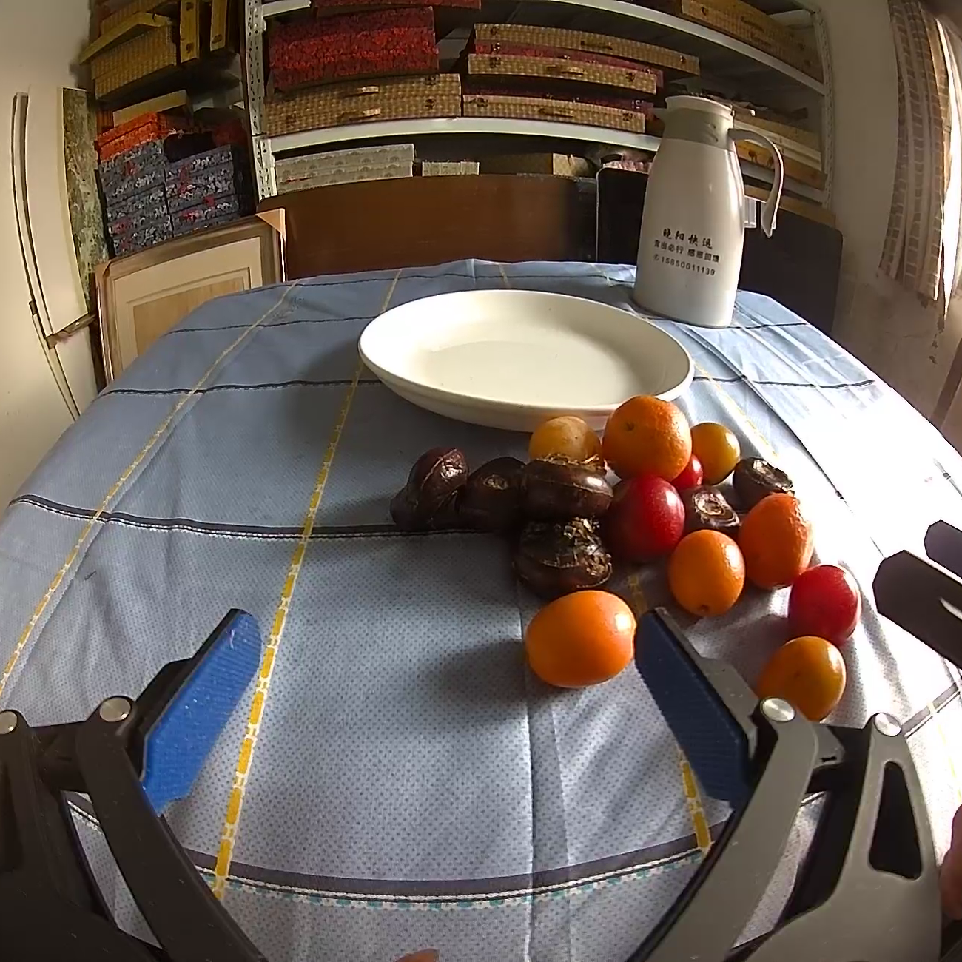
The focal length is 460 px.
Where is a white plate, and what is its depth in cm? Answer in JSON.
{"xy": [495, 359], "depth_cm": 36.3}
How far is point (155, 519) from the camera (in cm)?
23.3
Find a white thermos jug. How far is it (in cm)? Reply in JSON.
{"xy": [693, 218], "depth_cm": 40.0}
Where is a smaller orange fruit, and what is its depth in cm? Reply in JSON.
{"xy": [582, 639], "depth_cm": 14.0}
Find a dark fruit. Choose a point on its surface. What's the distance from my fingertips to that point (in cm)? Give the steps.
Where the fingertips would meet: at (444, 605), depth ≈ 13.1 cm
Dark fruit: at (561, 556), depth ≈ 17.8 cm
Forward = object depth − fingertip depth = 17.8 − 13.1 = 4.7 cm
Right of the fingertips ≈ 4.7 cm
Down from the fingertips ≈ -0.7 cm
Distance = √(forward² + right² + down²) = √(4.7² + 4.7² + (-0.7)²) = 6.7 cm
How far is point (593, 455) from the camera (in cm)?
21.5
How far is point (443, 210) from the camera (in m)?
1.070
